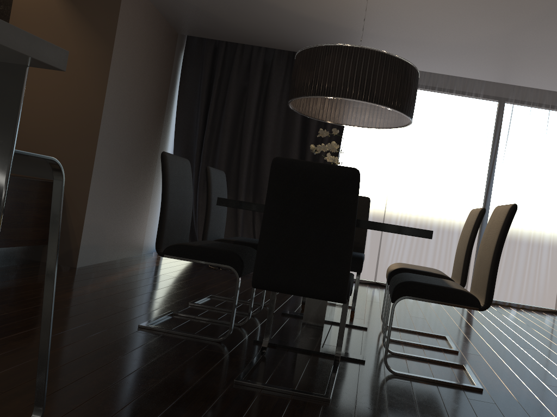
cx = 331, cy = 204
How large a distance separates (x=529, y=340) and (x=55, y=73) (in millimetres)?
4518

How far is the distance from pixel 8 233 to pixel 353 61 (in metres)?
2.82

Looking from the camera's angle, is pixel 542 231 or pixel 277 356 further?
pixel 542 231

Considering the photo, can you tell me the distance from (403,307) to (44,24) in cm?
403

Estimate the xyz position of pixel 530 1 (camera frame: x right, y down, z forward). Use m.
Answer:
(1.43, -1.46, 3.44)

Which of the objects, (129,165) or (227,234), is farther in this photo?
(227,234)

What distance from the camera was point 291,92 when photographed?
293 cm

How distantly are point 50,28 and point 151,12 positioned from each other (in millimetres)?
919

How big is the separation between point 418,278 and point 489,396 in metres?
0.67

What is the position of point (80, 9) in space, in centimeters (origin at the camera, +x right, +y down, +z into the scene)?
(-212, -164, 404)

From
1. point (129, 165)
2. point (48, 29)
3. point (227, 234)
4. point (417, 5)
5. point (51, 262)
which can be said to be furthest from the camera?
point (227, 234)

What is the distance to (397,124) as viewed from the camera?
3.15 meters

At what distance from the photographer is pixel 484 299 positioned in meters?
2.44

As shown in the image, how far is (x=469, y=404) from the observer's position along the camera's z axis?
2.18 m

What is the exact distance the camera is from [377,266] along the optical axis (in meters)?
5.73

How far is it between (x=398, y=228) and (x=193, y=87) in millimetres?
4221

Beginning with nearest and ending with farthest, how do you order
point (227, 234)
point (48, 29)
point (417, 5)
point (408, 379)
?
point (408, 379) → point (417, 5) → point (48, 29) → point (227, 234)

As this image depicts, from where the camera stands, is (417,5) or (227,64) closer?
(417,5)

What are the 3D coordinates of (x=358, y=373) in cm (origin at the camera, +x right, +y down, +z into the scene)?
(14, 85, 239)

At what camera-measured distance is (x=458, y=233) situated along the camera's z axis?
571 centimetres

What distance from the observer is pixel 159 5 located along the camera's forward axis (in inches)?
182

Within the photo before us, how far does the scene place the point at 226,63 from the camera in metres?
5.64

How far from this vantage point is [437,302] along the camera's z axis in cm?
244
